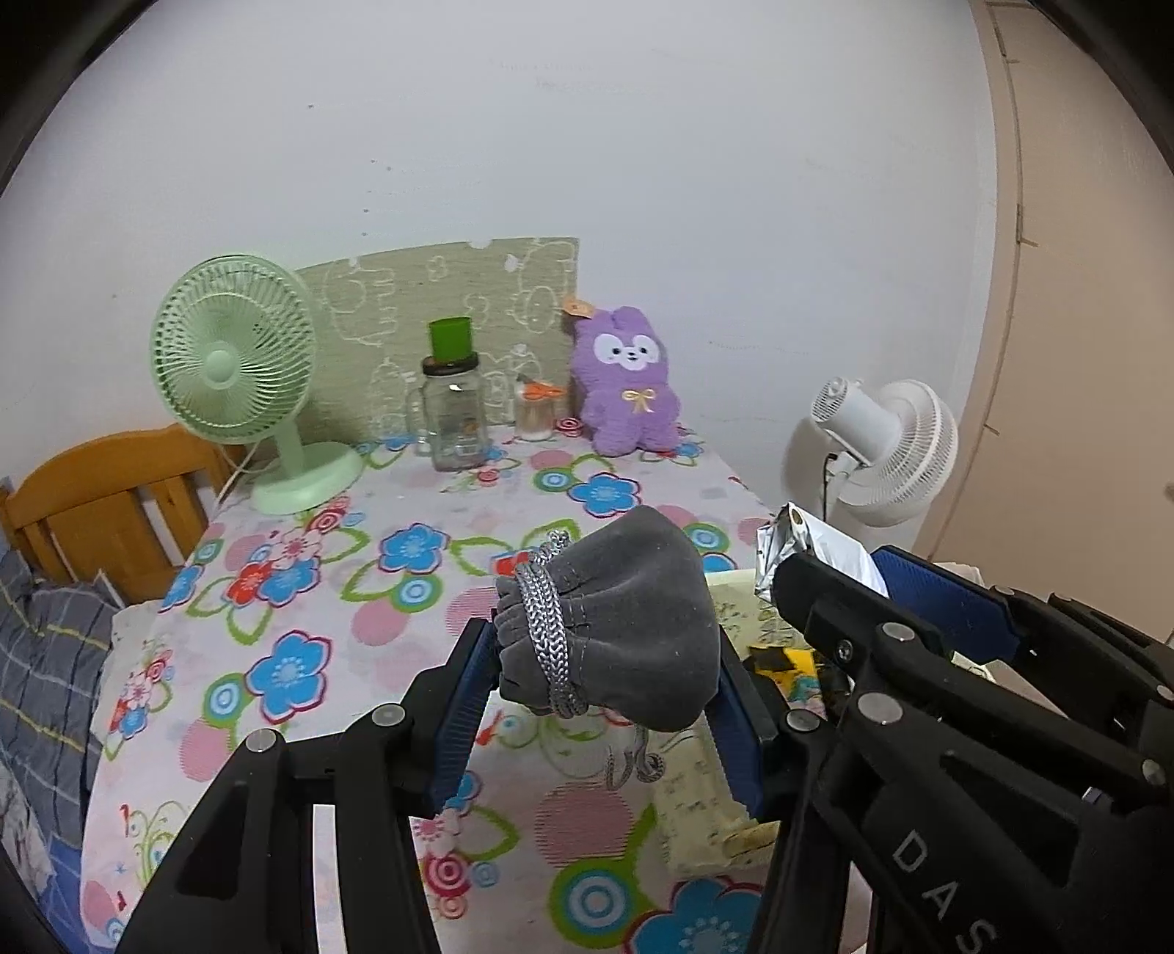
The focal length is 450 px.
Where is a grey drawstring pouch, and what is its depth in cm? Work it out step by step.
Pixel: (642, 634)
Endpoints: (496, 618), (716, 618)
Apparent size = 716 - 496 = 220 px
Actual size ≈ 5.1 cm
Distance from the camera = focal length × actual size / apparent size = 450 × 5.1 / 220 = 10.4 cm
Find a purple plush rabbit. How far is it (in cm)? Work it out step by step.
Pixel: (621, 359)
Endpoints: (583, 390), (668, 372)
Apparent size = √((668 - 583)² + (390 - 372)²) = 87 px
Actual size ≈ 12.1 cm
Distance from the camera = focal length × actual size / apparent size = 450 × 12.1 / 87 = 62.6 cm
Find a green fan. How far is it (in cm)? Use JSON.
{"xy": [234, 343], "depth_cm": 31.9}
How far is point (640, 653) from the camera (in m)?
0.095
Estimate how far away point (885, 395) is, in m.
0.712
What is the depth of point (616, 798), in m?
0.235
